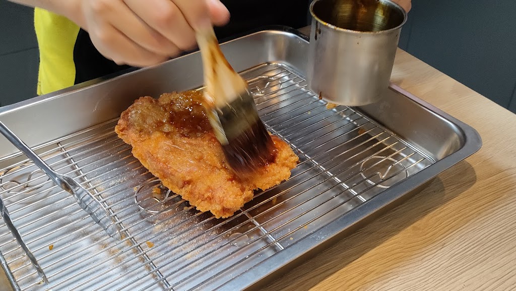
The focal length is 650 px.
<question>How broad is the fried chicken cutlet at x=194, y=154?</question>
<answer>10 centimetres</answer>
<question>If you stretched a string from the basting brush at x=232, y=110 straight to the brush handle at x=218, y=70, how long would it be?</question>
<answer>4 centimetres</answer>
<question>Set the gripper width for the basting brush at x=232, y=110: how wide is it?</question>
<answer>5 centimetres</answer>
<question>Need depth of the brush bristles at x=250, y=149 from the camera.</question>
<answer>64 centimetres</answer>
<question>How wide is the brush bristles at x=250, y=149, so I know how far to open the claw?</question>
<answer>5 centimetres</answer>
